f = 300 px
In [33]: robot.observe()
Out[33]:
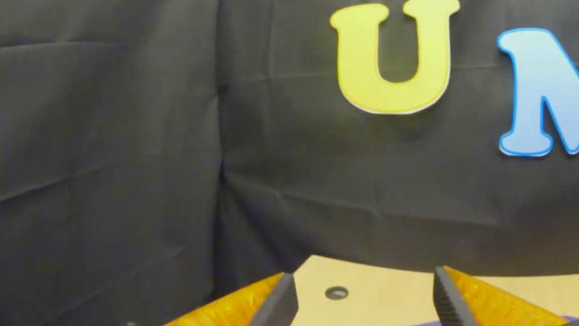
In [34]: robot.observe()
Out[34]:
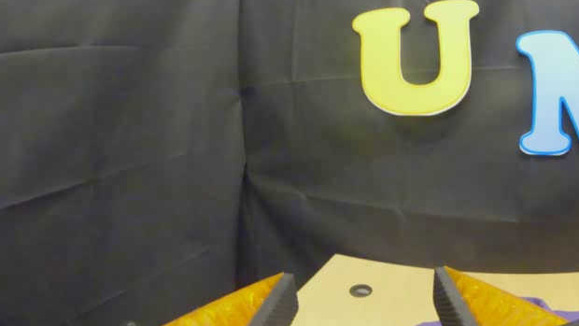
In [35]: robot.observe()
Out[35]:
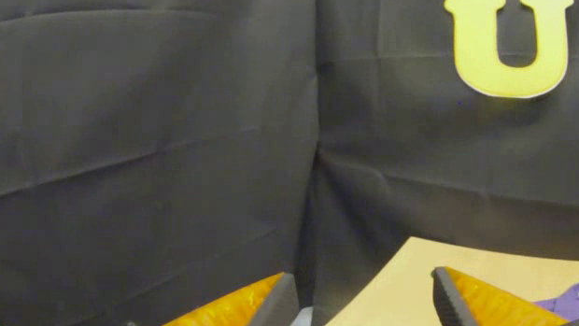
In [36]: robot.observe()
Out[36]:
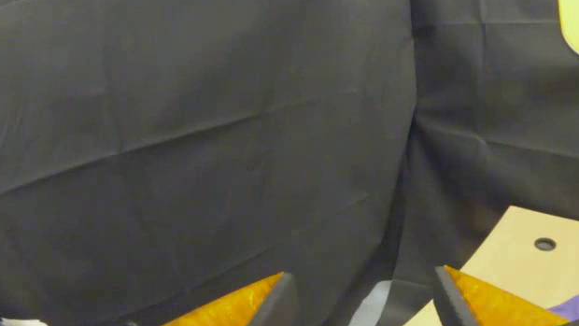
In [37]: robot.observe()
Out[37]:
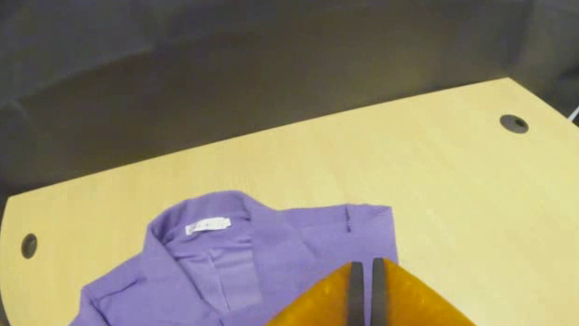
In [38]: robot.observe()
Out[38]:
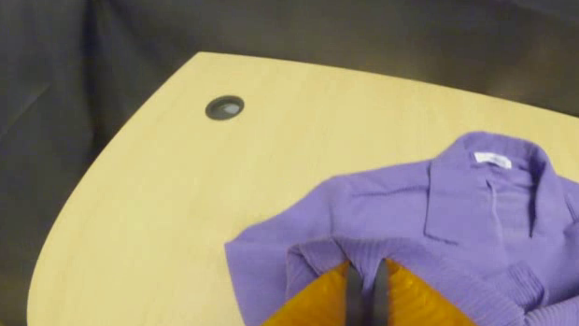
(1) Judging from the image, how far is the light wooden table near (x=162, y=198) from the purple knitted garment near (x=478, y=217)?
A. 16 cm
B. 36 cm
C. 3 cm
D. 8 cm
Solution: B. 36 cm
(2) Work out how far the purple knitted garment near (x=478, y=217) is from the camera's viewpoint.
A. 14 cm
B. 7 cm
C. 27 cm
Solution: C. 27 cm
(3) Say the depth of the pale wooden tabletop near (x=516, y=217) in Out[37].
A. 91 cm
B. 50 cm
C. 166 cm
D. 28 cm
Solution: D. 28 cm
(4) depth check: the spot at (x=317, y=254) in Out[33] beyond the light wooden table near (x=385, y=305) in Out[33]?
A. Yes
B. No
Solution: A. Yes
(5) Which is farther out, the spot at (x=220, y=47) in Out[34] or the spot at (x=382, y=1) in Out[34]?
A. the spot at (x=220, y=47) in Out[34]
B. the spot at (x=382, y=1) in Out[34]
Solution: A. the spot at (x=220, y=47) in Out[34]
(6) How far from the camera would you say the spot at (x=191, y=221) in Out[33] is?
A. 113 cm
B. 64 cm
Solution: A. 113 cm
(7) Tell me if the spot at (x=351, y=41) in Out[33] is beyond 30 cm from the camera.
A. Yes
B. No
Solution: A. Yes
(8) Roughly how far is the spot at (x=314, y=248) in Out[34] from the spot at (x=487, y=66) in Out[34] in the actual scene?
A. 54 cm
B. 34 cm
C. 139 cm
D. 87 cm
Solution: D. 87 cm
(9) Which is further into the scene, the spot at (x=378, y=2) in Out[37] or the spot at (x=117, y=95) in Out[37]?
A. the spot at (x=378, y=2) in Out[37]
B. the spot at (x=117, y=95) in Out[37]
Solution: B. the spot at (x=117, y=95) in Out[37]
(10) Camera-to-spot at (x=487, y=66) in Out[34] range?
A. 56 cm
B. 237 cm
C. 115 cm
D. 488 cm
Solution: A. 56 cm
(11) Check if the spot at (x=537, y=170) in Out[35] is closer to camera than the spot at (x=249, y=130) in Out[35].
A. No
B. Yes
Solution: B. Yes
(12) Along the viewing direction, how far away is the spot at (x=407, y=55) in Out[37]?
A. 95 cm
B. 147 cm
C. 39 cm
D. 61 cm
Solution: C. 39 cm
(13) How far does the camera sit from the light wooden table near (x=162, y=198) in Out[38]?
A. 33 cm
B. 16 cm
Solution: A. 33 cm
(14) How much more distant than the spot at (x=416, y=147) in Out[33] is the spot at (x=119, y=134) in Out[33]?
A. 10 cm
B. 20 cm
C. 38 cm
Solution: B. 20 cm
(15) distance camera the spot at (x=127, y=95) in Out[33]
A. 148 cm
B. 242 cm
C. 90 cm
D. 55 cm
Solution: C. 90 cm
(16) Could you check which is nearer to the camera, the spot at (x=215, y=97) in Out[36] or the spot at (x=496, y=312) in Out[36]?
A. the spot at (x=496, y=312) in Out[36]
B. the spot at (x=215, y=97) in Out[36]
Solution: A. the spot at (x=496, y=312) in Out[36]
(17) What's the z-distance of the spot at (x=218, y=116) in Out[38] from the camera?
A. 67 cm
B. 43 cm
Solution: B. 43 cm
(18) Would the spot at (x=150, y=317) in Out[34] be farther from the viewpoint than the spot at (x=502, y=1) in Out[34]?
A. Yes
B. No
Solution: A. Yes
